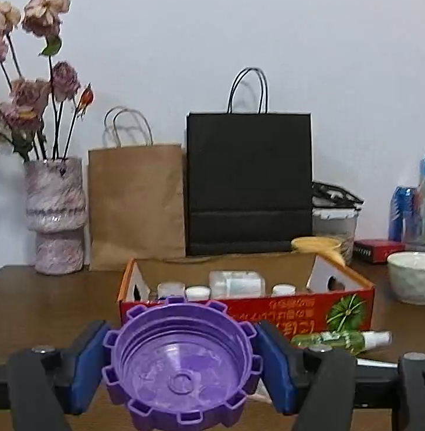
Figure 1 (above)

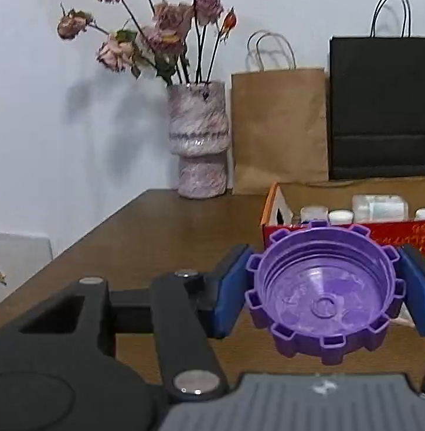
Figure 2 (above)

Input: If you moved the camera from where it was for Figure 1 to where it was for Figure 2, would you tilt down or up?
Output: Down.
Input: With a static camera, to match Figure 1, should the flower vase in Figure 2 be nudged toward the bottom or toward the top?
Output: Toward the bottom.
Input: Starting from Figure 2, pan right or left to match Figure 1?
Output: Right.
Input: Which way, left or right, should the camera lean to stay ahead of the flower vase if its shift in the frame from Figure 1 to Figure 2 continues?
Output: Right.
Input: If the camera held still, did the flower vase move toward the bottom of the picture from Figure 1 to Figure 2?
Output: No.
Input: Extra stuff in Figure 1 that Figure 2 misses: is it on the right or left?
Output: Right.
